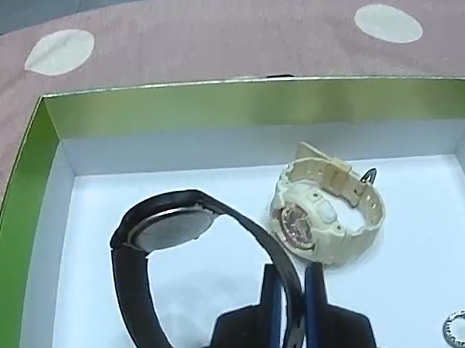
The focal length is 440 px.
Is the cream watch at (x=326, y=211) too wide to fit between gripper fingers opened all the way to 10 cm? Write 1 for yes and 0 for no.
0
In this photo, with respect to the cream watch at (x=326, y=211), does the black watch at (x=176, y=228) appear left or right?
left
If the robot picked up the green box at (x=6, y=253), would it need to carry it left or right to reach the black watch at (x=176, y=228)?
right
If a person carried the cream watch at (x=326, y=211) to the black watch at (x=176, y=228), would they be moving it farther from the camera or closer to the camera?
closer
